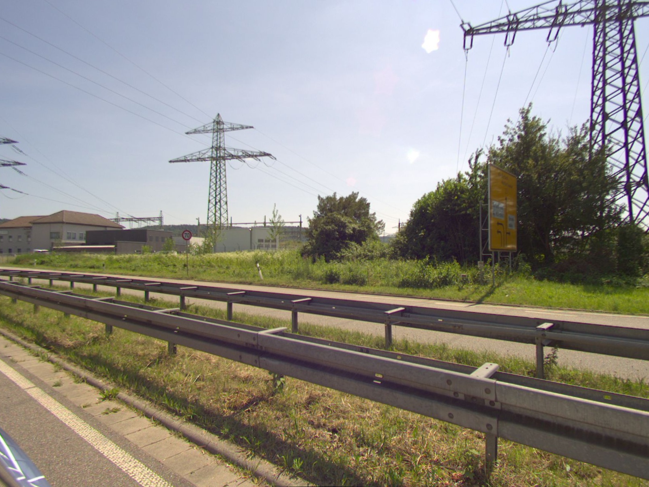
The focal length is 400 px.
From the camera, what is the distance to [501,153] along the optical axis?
80.9 feet

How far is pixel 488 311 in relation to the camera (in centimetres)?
1205

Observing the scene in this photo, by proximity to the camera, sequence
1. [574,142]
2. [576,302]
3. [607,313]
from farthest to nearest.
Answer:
[574,142], [576,302], [607,313]

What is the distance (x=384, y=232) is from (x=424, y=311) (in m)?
25.1

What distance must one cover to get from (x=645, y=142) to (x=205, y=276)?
29.7 meters

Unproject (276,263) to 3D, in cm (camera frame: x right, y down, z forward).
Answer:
(-355, 144, 2996)

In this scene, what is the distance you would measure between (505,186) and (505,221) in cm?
145

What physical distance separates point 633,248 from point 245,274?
20860 mm

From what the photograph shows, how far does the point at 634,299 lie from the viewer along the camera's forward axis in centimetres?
1415

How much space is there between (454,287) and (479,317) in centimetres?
653

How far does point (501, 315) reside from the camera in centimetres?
1095

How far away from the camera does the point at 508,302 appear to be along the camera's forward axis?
14185 mm

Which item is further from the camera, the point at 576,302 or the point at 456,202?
the point at 456,202

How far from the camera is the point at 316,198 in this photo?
121ft

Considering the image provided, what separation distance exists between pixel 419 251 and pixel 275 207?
16344mm

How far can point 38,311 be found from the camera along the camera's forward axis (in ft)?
29.6

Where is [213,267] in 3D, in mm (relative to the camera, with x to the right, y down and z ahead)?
(-9276, 1946, 33864)

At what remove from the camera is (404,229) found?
28.1m

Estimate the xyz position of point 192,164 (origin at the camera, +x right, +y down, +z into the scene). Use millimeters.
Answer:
(-22188, -12981, 67999)

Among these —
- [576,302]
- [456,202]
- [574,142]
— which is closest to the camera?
[576,302]

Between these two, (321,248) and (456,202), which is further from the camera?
(321,248)

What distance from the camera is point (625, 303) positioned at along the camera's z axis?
1320 cm

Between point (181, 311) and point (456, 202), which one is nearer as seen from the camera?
point (181, 311)
